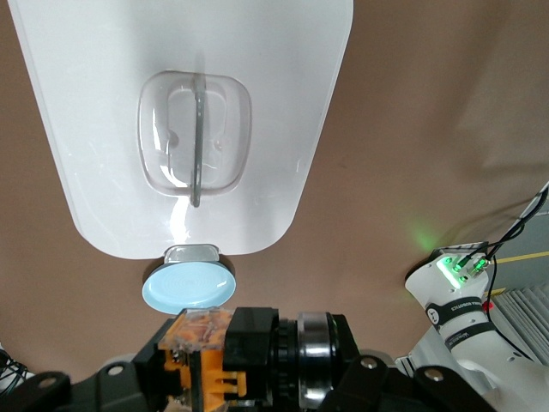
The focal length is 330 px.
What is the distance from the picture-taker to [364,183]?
0.60m

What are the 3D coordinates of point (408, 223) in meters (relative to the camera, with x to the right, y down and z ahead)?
(0.288, 0.035, 0.720)

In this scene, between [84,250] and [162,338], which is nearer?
[162,338]

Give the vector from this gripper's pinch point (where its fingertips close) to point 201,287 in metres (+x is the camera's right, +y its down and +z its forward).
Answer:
(-0.147, 0.108, 0.533)

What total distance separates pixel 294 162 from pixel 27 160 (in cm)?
35.8

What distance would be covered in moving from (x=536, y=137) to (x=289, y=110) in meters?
0.58

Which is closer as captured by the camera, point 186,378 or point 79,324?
point 186,378

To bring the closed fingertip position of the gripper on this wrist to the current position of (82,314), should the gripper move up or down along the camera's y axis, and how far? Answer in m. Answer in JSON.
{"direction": "down", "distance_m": 0.162}

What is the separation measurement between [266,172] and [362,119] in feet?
0.79

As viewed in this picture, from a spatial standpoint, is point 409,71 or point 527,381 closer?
point 409,71

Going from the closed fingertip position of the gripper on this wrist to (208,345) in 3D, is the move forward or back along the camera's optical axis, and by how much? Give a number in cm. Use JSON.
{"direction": "back", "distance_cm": 4.8}

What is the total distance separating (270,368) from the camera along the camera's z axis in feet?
0.38

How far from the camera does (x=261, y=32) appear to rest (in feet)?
0.82

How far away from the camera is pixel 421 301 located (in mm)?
845

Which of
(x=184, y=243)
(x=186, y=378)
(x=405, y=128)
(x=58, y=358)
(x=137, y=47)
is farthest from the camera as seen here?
(x=58, y=358)

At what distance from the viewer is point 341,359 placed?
4.63 inches

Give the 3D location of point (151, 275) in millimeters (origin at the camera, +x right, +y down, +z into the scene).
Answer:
(-236, 129, 625)

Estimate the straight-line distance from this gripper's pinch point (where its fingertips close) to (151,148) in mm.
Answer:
202

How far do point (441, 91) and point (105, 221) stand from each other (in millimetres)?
500

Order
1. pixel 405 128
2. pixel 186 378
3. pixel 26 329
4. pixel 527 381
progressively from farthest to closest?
pixel 26 329 > pixel 527 381 > pixel 405 128 > pixel 186 378

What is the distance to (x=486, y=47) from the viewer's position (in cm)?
47.4

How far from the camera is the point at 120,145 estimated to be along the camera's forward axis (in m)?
0.29

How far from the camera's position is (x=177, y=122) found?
285mm

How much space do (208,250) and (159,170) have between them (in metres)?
0.12

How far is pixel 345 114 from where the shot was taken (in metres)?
0.49

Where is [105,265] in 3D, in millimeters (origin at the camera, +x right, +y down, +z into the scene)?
(-308, 105, 598)

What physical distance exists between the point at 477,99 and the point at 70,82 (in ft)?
1.86
